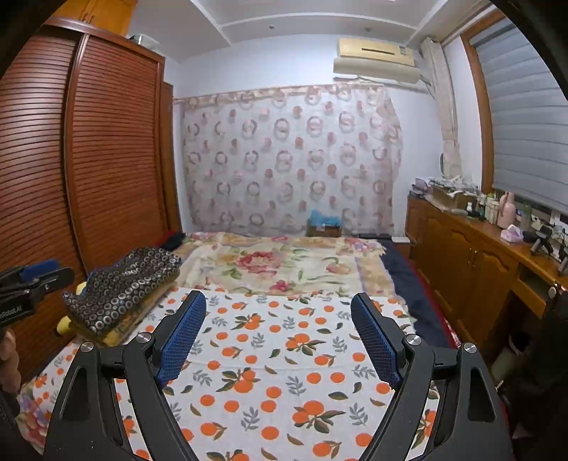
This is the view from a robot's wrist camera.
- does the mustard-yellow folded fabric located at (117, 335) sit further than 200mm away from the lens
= yes
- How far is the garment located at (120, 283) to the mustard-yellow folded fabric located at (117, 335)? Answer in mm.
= 121
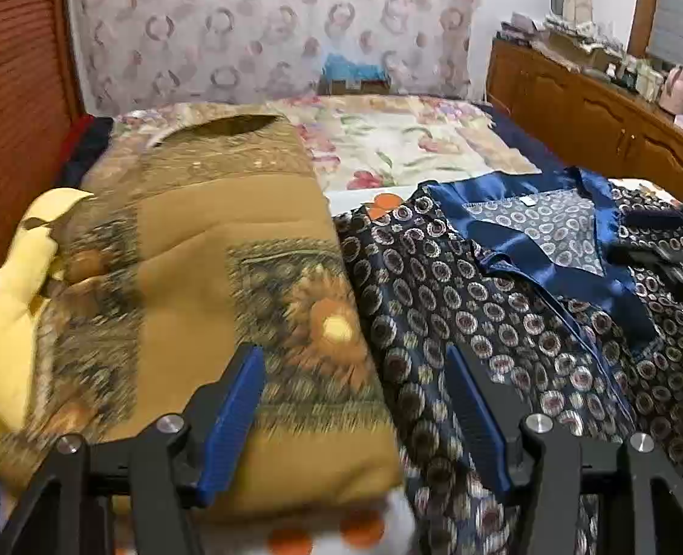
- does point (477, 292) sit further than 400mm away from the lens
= no
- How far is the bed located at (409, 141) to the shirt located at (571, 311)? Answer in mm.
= 942
